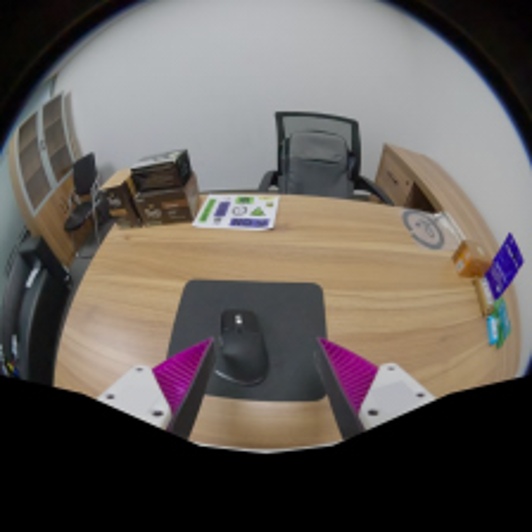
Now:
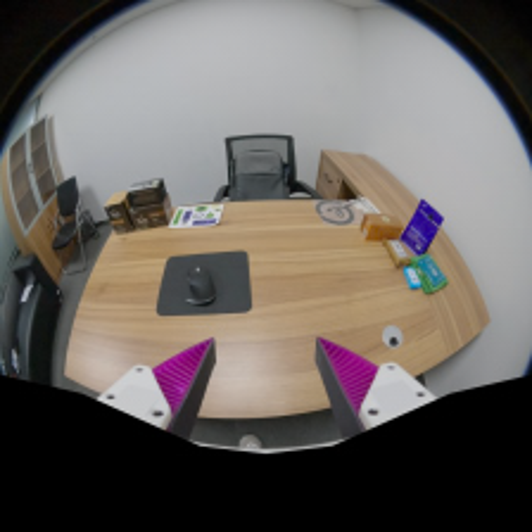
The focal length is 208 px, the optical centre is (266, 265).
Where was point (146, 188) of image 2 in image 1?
[159, 164]
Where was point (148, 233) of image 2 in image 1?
[162, 233]
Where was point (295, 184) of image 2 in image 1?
[359, 179]
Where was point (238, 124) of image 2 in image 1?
[287, 103]
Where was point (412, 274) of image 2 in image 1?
[493, 326]
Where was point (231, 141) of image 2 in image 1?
[283, 116]
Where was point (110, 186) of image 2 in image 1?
[133, 164]
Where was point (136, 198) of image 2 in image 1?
[145, 179]
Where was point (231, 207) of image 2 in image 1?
[290, 203]
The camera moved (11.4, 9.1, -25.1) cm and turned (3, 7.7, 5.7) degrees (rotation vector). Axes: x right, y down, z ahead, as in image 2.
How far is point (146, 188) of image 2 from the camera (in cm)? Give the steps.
In image 1: (159, 164)
Lens distortion: too large to triangulate
Depth: about 59.3 cm
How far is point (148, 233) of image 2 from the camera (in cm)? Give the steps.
In image 1: (162, 233)
Lens distortion: too large to triangulate
Depth: about 69.2 cm
